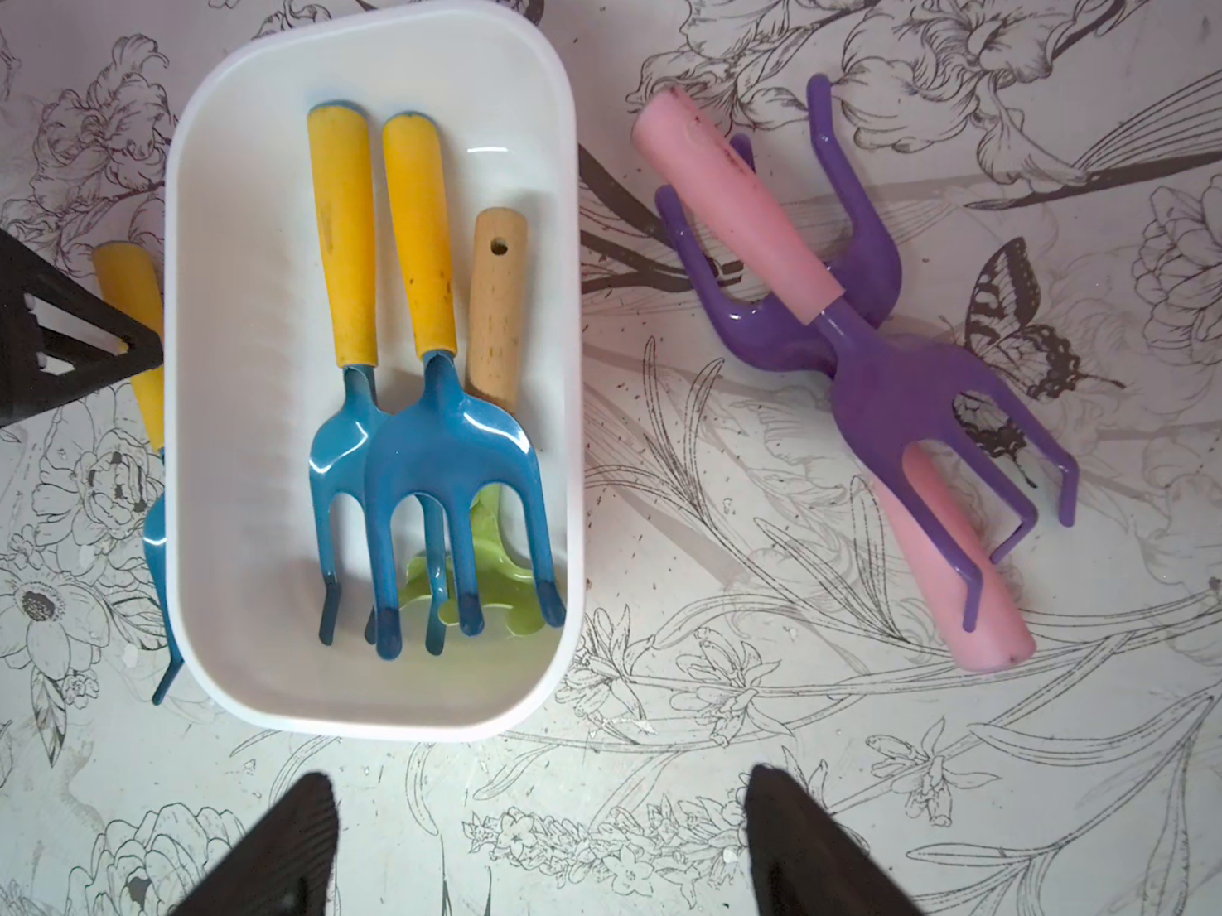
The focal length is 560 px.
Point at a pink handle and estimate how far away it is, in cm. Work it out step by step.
Position in the image: (679, 139)
Opposite edges: (648, 104), (824, 308)
Span in pixels = sqrt((824 - 648)**2 + (308 - 104)**2) = 269 px
True span ~ 9.8 cm
Distance from the camera = focal length * true span / span in pixels = 560 * 9.8 / 269 = 20.4 cm
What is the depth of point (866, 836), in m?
0.224
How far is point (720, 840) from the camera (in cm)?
23.6
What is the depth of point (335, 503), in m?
0.272
